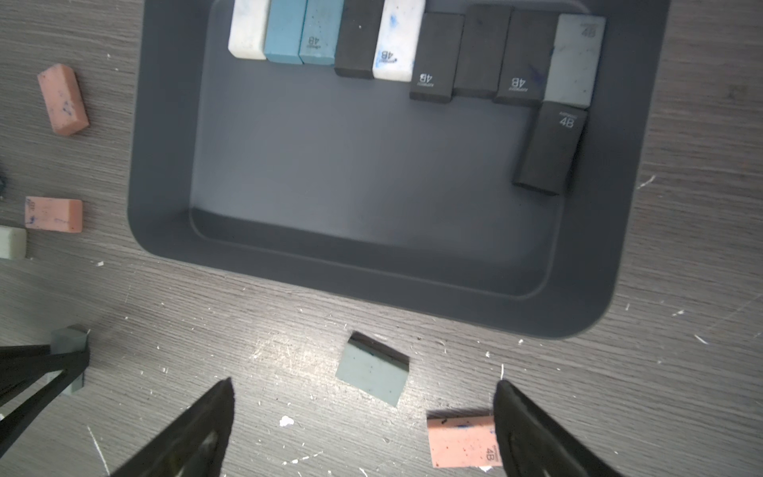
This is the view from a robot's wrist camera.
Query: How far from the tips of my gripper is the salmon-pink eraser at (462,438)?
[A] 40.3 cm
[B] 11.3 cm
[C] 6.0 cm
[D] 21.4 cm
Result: [B] 11.3 cm
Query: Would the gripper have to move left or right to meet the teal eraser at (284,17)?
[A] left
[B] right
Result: [A] left
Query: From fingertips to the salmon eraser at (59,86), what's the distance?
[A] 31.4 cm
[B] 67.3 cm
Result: [A] 31.4 cm
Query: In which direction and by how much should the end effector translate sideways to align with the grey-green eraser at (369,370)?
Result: Left 0.1 cm.
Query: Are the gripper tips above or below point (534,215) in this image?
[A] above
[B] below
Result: [B] below
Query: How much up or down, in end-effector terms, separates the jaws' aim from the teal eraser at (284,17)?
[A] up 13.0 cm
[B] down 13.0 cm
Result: [A] up 13.0 cm
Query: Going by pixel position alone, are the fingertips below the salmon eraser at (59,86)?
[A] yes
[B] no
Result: [A] yes
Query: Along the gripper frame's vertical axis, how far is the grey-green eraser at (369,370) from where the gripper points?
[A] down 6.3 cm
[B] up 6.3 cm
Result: [A] down 6.3 cm
